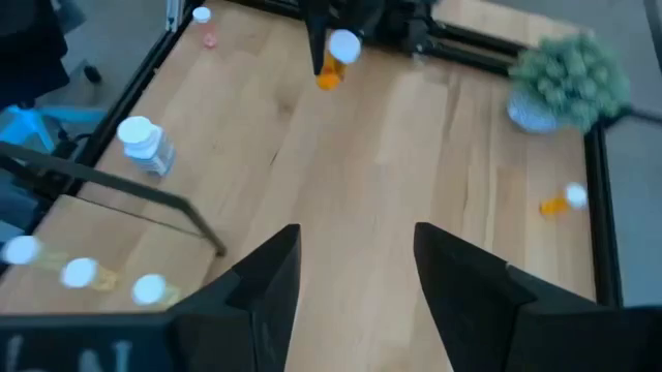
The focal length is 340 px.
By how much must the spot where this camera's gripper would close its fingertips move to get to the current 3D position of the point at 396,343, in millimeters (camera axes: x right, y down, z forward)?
(70, 175, 295)

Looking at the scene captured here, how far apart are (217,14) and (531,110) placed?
1.812ft

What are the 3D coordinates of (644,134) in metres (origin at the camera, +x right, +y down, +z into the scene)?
(1.498, -0.232, 1.580)

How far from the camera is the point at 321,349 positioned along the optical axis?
1.294ft

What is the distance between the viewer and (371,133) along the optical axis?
52.6 cm

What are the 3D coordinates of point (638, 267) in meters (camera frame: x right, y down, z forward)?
(1.207, 0.326, 1.299)

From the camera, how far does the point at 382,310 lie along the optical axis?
1.374 ft

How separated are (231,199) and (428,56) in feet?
1.403

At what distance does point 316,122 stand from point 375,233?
196mm

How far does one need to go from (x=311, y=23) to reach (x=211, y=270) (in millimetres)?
310

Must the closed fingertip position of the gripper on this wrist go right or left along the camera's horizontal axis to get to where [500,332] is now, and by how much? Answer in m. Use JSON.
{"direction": "right", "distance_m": 0.023}

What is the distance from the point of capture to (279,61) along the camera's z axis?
57.1cm

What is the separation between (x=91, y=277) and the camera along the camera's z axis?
31.0cm

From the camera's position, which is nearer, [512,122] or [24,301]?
[24,301]

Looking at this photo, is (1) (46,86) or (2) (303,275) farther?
(1) (46,86)

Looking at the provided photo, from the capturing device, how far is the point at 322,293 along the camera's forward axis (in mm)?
421

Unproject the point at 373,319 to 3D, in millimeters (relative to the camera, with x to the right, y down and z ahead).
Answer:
(55, 168, 413)

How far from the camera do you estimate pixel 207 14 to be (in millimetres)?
524

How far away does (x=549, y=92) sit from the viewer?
46.1cm

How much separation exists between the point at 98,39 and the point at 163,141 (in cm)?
152.6

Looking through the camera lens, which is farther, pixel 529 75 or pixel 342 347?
pixel 529 75

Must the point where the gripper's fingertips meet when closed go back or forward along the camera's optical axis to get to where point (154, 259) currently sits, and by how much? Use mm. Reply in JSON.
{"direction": "forward", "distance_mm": 268}

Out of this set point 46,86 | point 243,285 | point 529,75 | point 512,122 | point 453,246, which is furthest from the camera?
point 46,86

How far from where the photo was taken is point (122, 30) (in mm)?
1586

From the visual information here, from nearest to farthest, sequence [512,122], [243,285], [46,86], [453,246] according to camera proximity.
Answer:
1. [243,285]
2. [453,246]
3. [512,122]
4. [46,86]

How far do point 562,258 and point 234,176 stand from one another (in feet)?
1.560

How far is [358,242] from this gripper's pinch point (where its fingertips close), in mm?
350
